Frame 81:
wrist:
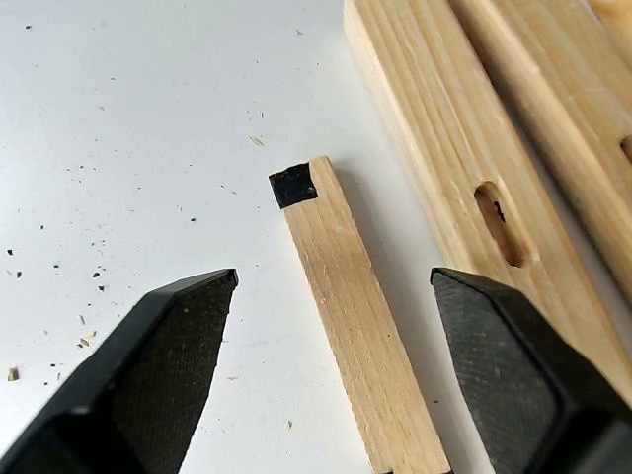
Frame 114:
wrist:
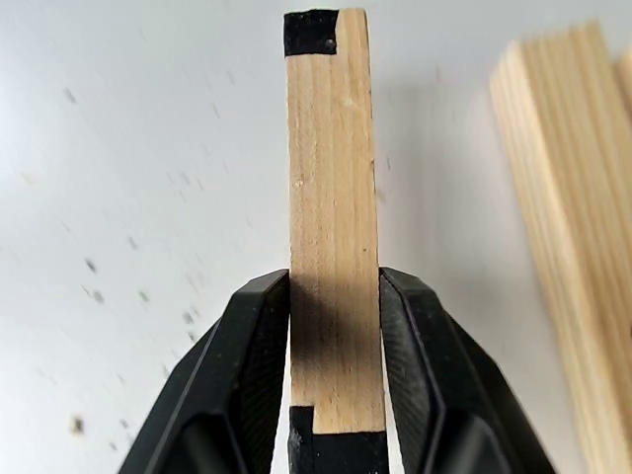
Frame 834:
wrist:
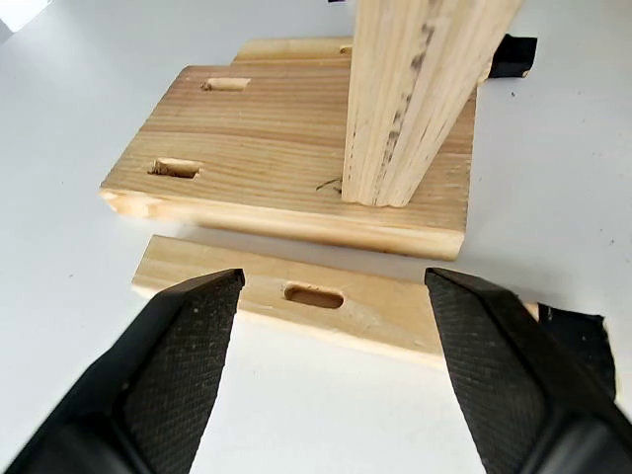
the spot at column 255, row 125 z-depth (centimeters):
20.4
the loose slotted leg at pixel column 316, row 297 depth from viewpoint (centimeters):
15.8
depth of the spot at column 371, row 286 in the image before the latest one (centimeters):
9.0
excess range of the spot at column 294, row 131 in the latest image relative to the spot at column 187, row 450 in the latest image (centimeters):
13.1
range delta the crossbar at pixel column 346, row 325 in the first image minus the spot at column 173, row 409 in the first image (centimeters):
5.7
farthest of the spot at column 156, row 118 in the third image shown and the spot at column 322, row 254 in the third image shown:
spot at column 156, row 118 in the third image shown
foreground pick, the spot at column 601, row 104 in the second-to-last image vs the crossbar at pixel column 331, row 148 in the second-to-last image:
crossbar at pixel column 331, row 148 in the second-to-last image
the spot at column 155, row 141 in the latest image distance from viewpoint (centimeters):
21.0
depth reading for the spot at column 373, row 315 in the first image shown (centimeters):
12.4
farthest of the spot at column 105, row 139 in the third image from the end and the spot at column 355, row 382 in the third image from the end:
spot at column 105, row 139 in the third image from the end
